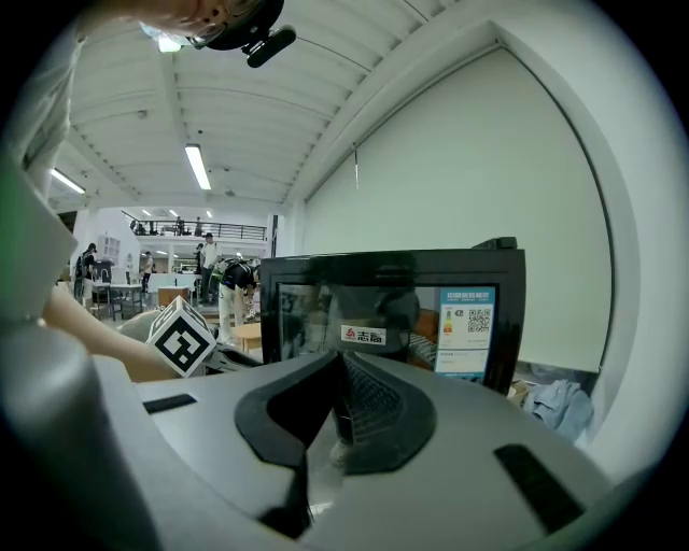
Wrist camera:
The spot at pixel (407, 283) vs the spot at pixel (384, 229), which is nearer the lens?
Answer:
The spot at pixel (407, 283)
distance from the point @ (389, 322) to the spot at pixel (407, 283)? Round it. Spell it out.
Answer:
Two inches
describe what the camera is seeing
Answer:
A fisheye view from a gripper facing a black, glass-fronted appliance in a large white workshop, with people and tables in the background.
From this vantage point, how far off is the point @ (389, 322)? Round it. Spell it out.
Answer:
Seven inches
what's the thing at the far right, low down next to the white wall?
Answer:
It looks like a crumpled pile of light blue cloth.
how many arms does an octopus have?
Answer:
An octopus has eight arms.
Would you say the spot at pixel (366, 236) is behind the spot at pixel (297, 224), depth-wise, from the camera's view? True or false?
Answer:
False
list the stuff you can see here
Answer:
A black glass-fronted appliance with stickers, a gripper, a cube with a black-and-white marker, a large pale blind, ceiling lights, people, tables and some blue cloth.
